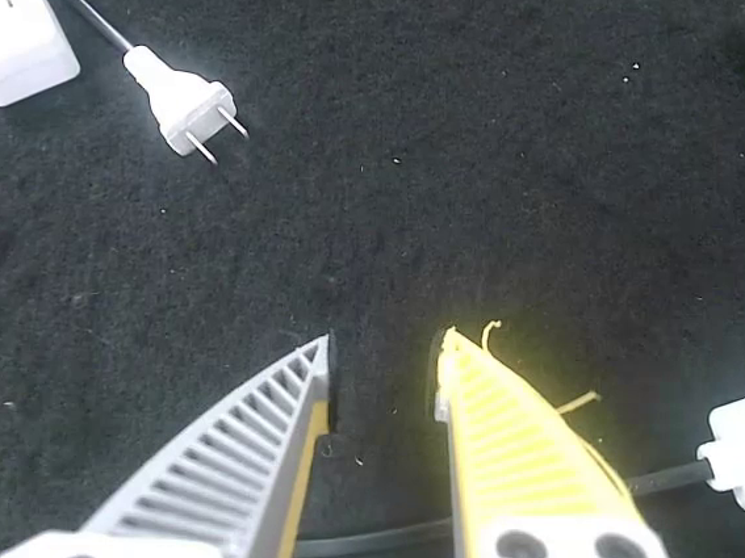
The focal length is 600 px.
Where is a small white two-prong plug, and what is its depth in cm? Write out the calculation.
Position in the image: (192, 107)
Endpoints: (155, 116), (217, 82)
Span in pixels = sqrt((217 - 155)^2 + (116 - 82)^2) = 71 px
Actual span: about 2.2 cm
Depth = focal length * actual span / span in pixels = 600 * 2.2 / 71 = 18.6 cm
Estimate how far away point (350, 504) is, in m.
0.16
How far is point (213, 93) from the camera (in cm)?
19.2
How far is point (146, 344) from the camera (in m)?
0.17
